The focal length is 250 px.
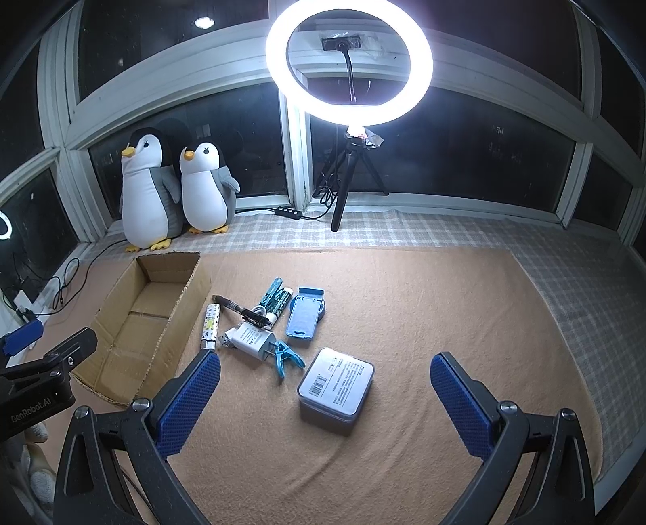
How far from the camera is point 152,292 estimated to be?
0.39m

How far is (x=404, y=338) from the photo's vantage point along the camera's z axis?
0.32m

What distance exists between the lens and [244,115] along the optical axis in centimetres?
45.5

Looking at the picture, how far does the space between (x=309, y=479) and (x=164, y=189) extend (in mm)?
609

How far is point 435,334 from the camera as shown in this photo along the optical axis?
317 millimetres

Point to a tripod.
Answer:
[349,57]

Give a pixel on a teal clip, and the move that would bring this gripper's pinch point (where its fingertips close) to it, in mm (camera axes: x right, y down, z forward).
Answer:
[284,355], offset (-50, 56, 166)

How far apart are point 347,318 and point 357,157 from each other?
31.2 centimetres

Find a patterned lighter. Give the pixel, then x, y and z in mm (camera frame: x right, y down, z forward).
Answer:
(210, 325), at (-164, 64, 328)

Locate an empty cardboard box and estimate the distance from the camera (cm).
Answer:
[189,299], 32.1 cm

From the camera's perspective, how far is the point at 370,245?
47.0 cm

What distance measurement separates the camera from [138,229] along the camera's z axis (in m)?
0.46

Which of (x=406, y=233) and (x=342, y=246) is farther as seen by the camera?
(x=406, y=233)

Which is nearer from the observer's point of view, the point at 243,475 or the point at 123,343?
the point at 243,475

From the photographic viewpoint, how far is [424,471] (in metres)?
0.19

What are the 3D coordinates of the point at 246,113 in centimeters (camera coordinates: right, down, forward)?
(-17.5, -37.8, 45.0)

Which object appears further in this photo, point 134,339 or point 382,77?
point 382,77

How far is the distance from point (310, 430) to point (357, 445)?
0.05m

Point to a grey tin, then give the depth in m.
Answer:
[336, 384], 0.251 m

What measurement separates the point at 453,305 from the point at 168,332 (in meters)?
0.41

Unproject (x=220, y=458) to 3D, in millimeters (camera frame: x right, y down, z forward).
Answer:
(-114, 195, 205)

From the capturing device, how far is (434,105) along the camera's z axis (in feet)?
1.40

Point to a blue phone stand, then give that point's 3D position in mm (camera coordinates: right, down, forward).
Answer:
(303, 317), at (-27, 49, 328)
